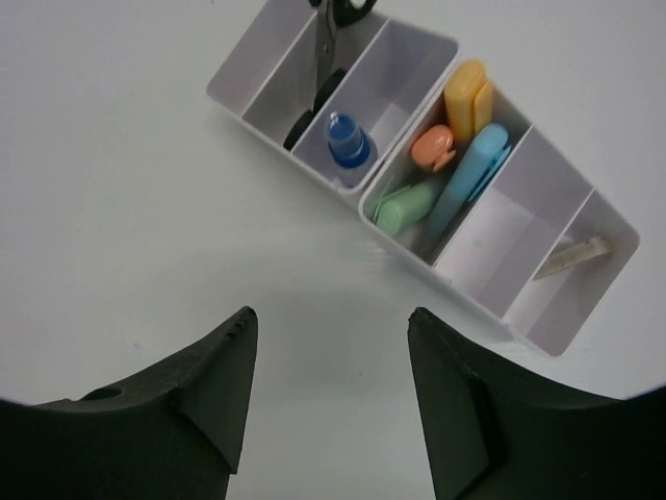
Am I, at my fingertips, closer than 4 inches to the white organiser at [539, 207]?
no
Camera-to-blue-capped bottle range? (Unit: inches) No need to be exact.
about 9 inches
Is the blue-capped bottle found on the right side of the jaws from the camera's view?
yes
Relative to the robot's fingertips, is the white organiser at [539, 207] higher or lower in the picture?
higher
